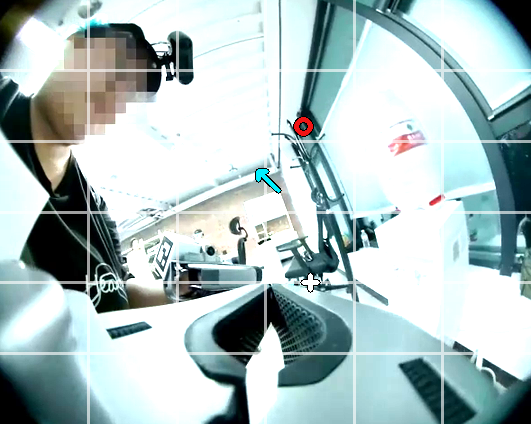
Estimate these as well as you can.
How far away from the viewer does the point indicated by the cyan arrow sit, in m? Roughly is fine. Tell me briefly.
About 4.0 m.
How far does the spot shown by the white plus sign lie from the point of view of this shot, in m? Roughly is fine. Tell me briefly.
It's about 1.6 m away.
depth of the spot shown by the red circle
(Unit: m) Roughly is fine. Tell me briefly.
About 2.1 m.
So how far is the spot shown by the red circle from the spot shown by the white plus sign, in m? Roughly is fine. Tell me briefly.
approx 2.5 m
